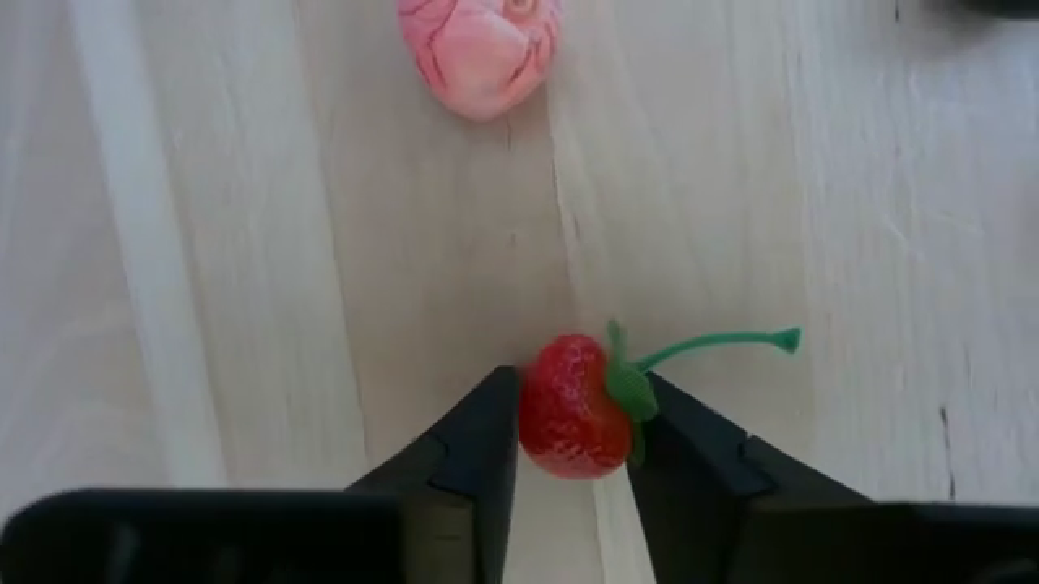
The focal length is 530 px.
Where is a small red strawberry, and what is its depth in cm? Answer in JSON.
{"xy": [572, 404], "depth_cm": 8.9}
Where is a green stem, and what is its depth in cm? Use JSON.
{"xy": [713, 343], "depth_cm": 9.8}
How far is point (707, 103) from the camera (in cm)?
9.5
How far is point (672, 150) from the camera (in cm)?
9.6
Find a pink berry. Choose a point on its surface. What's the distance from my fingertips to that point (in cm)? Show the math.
Where the fingertips would meet: pixel (572, 389), depth ≈ 11.0 cm
Pink berry: pixel (479, 47), depth ≈ 8.5 cm
Forward = object depth - fingertip depth = 8.5 - 11.0 = -2.5 cm
Right of the fingertips ≈ -1.7 cm
Down from the fingertips ≈ -6.0 cm
Distance = sqrt(forward^2 + right^2 + down^2) = sqrt((-2.5)^2 + (-1.7)^2 + (-6.0)^2) = 6.7 cm
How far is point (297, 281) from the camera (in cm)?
10.3
